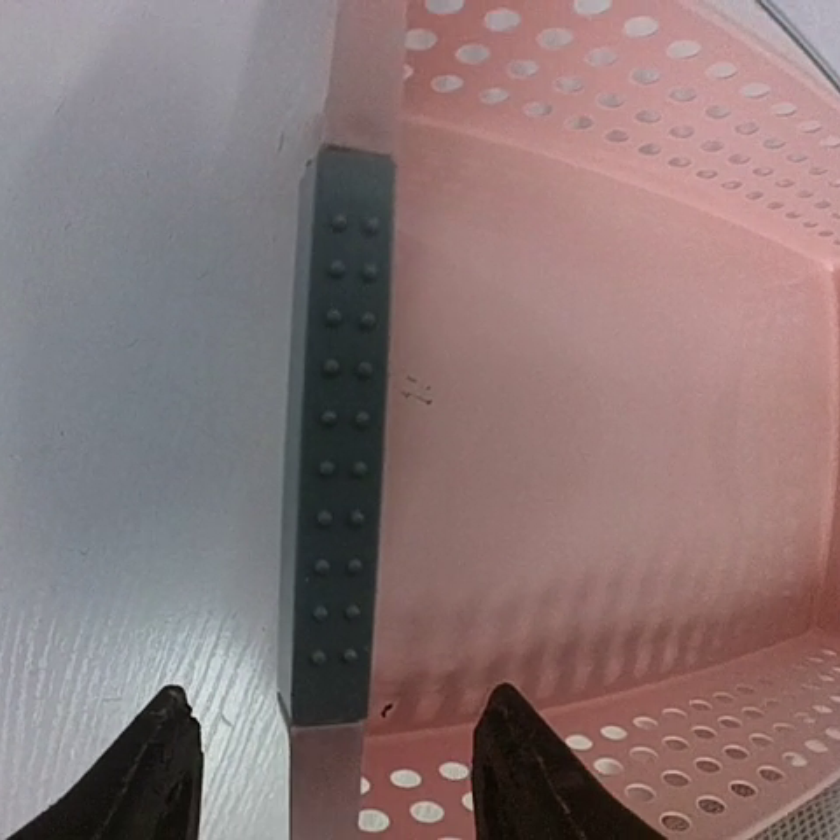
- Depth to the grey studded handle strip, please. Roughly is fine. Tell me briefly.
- The grey studded handle strip is at a depth of 7 centimeters.
